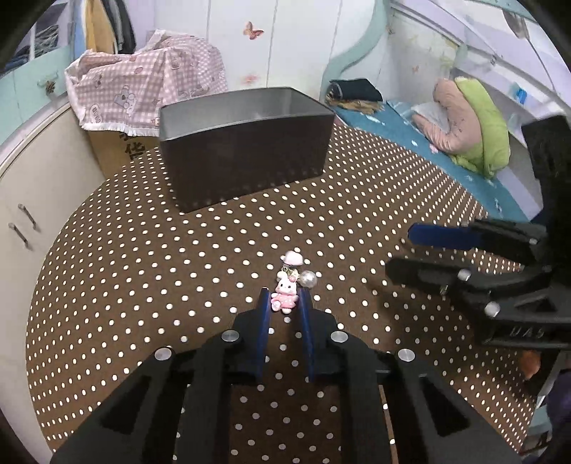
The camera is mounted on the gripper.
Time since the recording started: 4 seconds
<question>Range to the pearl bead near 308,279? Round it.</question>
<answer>I'd estimate 13 cm.</answer>
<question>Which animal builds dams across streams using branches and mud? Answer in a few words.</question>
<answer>the beaver</answer>
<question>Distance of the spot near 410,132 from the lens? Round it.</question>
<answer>The depth is 110 cm.</answer>
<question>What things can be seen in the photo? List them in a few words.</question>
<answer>dotted cloth, open box, small trinket, checked cloth, cushions, black grippers</answer>
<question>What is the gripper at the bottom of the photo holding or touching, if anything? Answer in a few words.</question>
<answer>a small pink and white trinket</answer>
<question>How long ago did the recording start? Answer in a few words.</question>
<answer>4 seconds</answer>
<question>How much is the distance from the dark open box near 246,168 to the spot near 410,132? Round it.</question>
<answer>They're about 137 cm apart.</answer>
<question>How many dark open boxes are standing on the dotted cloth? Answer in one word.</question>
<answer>One</answer>
